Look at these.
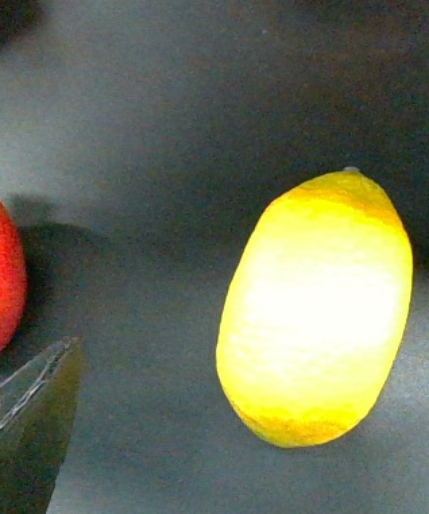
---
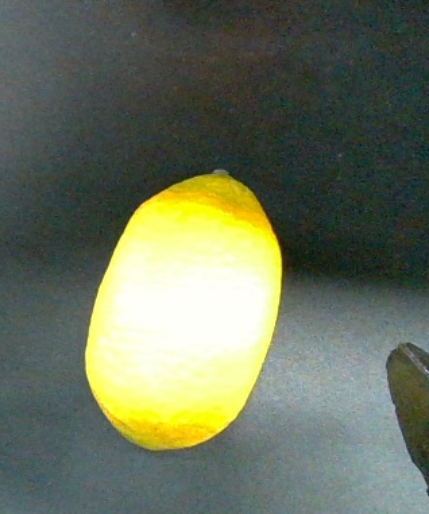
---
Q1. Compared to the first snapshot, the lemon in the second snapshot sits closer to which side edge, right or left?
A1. left

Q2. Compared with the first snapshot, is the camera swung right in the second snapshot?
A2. yes

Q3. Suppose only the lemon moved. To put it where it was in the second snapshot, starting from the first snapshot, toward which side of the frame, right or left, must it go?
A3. left

